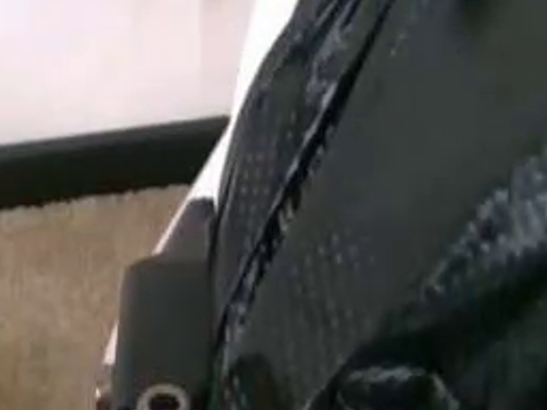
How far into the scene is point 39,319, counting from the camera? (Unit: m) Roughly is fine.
0.51 m.
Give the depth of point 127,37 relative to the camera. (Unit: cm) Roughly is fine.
Point 127,37 sits about 51 cm away.
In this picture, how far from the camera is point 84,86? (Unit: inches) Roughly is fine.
It's about 20 in away.
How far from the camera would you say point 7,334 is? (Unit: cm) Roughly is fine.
The camera is 50 cm from point 7,334.
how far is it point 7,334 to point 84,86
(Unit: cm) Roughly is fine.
About 15 cm apart.
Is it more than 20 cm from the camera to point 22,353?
Yes.
